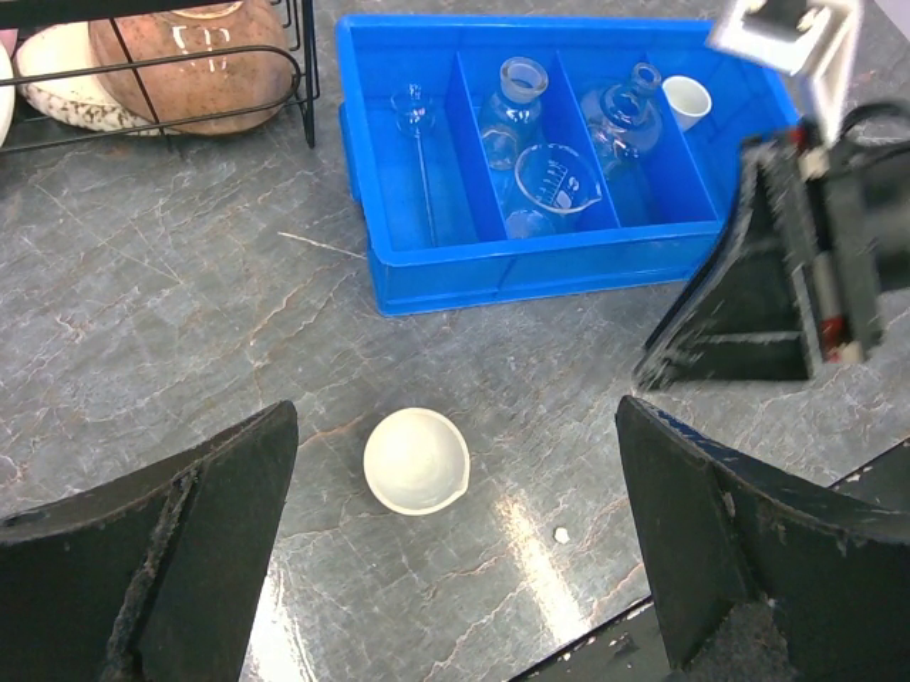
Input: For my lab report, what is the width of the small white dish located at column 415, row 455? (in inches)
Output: 2.5 inches.
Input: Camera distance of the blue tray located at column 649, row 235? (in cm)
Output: 35.2 centimetres.
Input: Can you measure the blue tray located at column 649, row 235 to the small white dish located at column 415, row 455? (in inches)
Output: 8.0 inches.
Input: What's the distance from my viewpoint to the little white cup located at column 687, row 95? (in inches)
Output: 18.9 inches.
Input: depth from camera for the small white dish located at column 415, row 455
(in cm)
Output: 35.1 centimetres.
